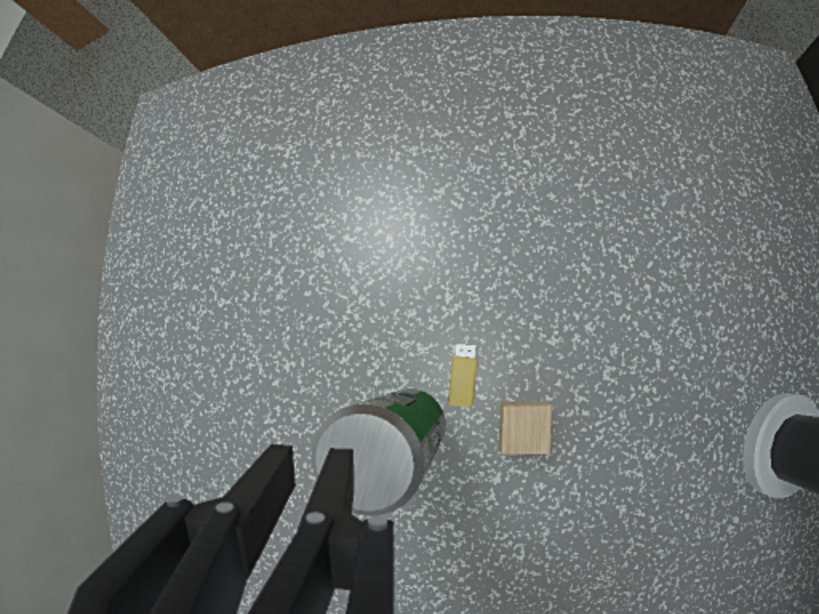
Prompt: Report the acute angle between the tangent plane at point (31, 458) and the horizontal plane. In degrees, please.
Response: 90

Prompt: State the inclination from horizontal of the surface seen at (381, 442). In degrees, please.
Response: 0

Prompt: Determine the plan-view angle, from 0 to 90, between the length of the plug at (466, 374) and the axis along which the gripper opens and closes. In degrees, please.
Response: 85

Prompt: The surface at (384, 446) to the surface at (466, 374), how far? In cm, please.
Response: 13

